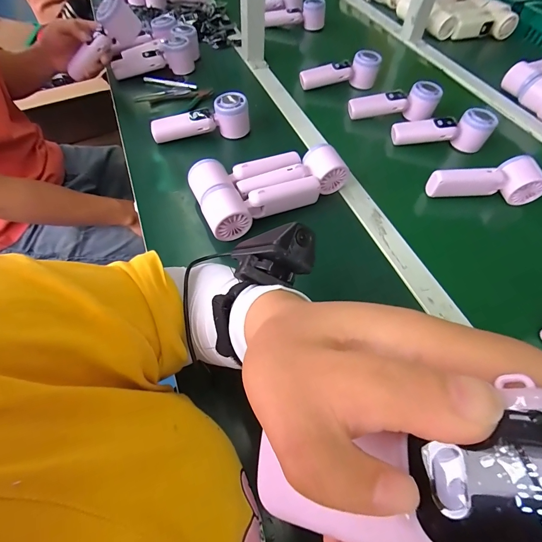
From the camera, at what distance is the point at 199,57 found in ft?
2.38

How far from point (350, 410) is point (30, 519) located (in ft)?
0.51

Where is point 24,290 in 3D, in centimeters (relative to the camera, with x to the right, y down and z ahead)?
(-13.7, 1.1, 17.6)

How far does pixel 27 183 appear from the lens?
0.56 meters

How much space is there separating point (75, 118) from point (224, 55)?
72.8 centimetres

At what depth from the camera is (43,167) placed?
0.69m

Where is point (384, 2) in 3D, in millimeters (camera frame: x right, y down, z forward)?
(341, -808, 950)

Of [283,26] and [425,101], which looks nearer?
[425,101]

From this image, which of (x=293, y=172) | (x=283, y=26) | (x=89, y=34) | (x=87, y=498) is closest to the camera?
(x=87, y=498)

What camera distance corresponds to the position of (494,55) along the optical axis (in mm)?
876

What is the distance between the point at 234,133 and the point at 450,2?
85.1 centimetres

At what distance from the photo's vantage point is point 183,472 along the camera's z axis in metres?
0.20

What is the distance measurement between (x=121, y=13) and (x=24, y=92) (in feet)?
1.05

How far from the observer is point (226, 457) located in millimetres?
234

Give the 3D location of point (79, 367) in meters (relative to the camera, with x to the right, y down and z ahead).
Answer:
(-0.111, 0.056, 0.183)

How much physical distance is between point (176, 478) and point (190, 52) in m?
0.78

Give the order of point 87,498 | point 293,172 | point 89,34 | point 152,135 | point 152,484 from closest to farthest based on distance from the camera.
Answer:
point 87,498 < point 152,484 < point 293,172 < point 152,135 < point 89,34

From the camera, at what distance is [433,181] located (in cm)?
48.5

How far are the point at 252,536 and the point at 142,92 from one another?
749 millimetres

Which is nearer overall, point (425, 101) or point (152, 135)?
point (152, 135)

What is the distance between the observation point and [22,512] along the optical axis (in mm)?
136

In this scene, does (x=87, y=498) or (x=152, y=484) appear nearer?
(x=87, y=498)

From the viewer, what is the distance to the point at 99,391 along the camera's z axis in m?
0.19
